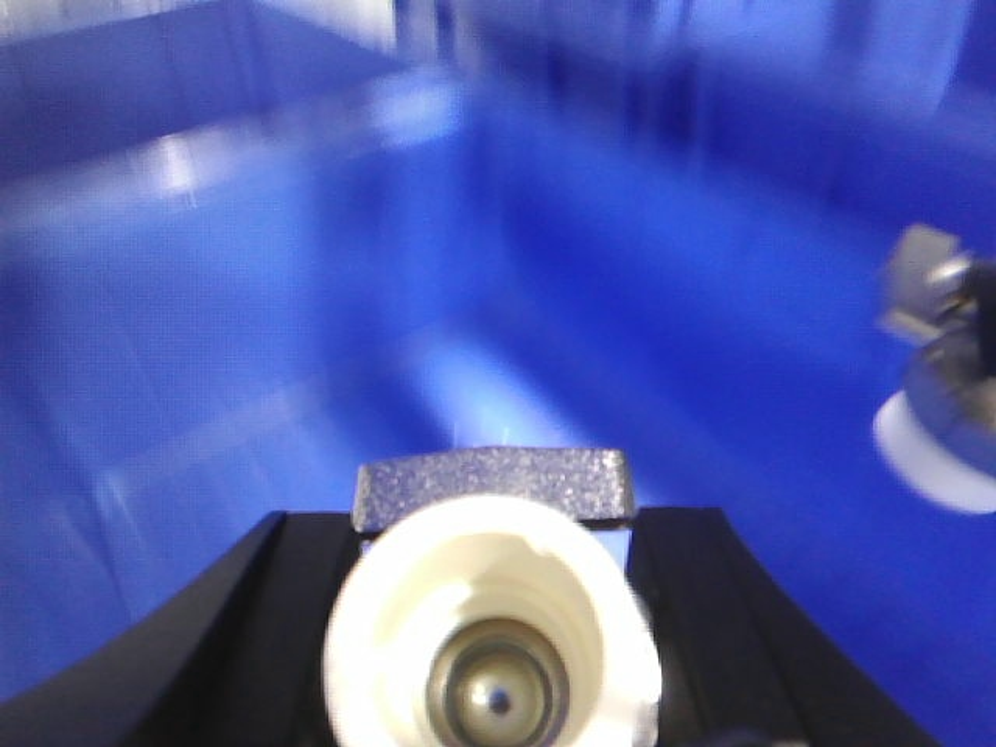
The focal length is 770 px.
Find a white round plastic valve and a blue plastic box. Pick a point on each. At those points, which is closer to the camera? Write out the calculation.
White round plastic valve: pixel (489, 590), depth ~ 10.1 cm
Blue plastic box: pixel (312, 312), depth ~ 45.8 cm
Comparison: 10.1 < 45.8
Closer: white round plastic valve
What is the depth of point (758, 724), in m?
0.071
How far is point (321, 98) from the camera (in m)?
0.688
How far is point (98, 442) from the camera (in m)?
0.402
